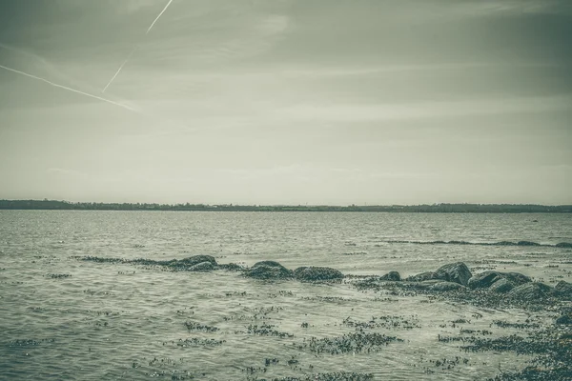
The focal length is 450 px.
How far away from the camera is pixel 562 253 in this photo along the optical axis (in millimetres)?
62938

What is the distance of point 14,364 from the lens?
16703 millimetres

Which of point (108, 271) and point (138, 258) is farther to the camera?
point (138, 258)

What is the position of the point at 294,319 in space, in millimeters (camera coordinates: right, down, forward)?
(440, 7011, 24266)

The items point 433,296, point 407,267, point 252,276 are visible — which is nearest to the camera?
point 433,296

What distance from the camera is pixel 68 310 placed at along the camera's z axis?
2581 centimetres

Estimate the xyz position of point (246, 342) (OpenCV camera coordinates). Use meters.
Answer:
(-1.76, 6.77, 19.89)

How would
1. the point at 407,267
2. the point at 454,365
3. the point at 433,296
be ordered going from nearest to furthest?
the point at 454,365
the point at 433,296
the point at 407,267

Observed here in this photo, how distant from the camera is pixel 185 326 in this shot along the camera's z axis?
2270 cm

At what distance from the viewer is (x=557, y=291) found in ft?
101

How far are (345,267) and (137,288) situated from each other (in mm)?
22492

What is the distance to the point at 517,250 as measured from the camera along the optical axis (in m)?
69.4

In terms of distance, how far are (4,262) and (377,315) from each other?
4135cm

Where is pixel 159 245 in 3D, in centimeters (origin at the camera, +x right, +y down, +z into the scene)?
(-2179, 946, 7712)

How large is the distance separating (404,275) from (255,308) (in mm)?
19768

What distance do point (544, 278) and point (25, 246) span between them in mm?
68623

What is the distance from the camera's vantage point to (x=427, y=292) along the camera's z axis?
32594 millimetres

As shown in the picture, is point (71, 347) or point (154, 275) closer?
point (71, 347)

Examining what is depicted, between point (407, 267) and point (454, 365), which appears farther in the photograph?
point (407, 267)

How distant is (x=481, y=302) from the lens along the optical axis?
94.7 ft

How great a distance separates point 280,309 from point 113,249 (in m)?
48.4

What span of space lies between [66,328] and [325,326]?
12811mm

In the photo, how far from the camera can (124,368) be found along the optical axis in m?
16.6
